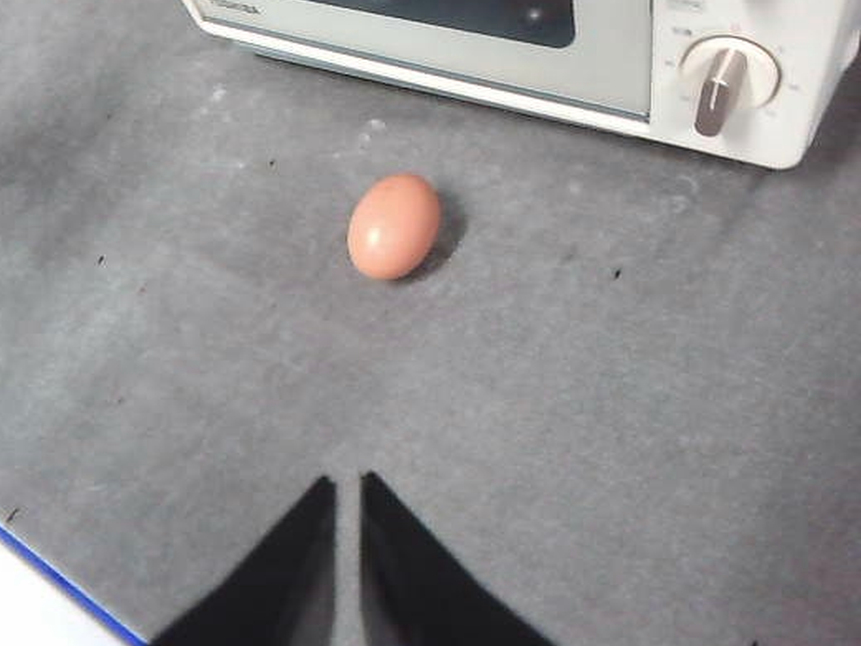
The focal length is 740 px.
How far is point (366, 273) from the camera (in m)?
0.377
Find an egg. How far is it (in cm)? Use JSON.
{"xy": [392, 230], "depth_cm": 36.6}
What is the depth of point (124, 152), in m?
0.505
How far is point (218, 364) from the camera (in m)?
0.402
